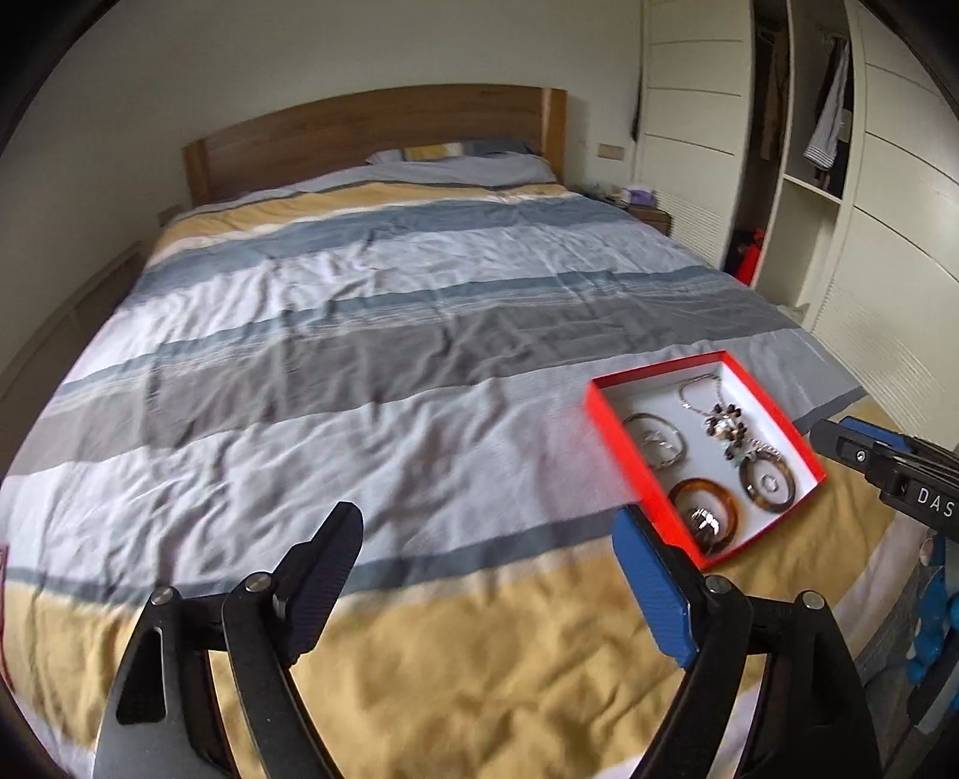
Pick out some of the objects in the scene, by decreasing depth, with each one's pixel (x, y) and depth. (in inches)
- wooden nightstand: [656, 218]; 60.3 in
- striped pillow: [483, 147]; 53.1 in
- red bag: [746, 271]; 50.6 in
- wooden headboard bed: [289, 145]; 45.7 in
- red box: [653, 388]; 15.3 in
- brown bangle: [747, 482]; 11.7 in
- brown bangle: [710, 534]; 10.2 in

